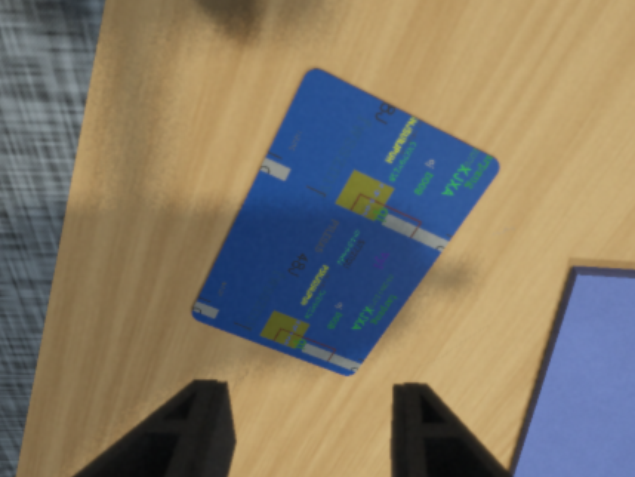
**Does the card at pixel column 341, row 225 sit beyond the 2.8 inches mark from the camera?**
yes

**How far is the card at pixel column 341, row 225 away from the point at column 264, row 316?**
approximately 1.6 inches

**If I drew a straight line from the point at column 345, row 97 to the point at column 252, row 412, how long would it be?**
approximately 4.5 inches

